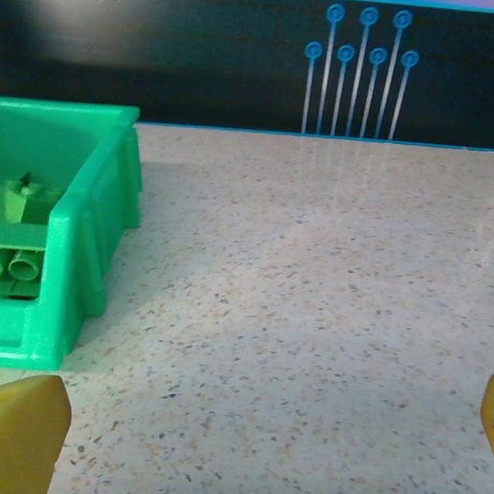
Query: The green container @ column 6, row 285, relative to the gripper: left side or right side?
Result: left
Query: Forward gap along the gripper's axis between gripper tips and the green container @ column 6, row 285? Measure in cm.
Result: ~10.9 centimetres
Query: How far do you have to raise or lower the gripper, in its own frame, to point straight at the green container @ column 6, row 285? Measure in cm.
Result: 4.0 centimetres down
